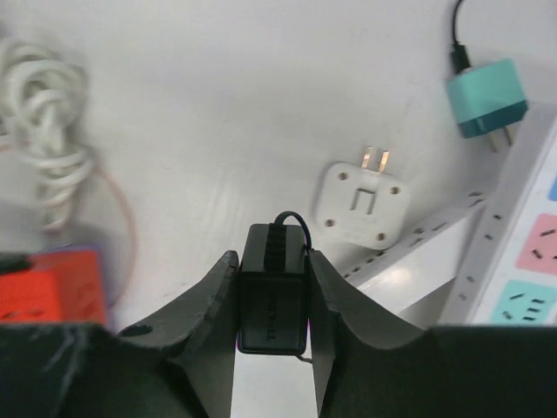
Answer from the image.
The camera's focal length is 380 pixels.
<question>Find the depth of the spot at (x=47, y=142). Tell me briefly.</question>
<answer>Around 10.1 inches.</answer>
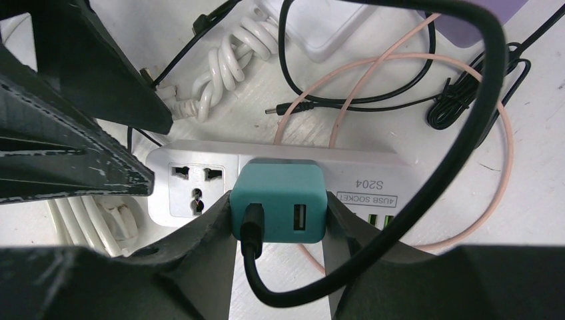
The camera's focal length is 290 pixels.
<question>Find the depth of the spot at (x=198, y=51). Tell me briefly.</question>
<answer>Around 8.5 inches.</answer>
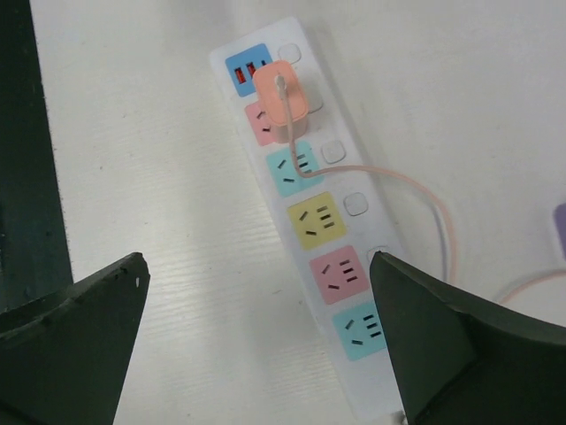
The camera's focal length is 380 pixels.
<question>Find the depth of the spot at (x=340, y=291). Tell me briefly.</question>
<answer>Around 10.5 inches.</answer>
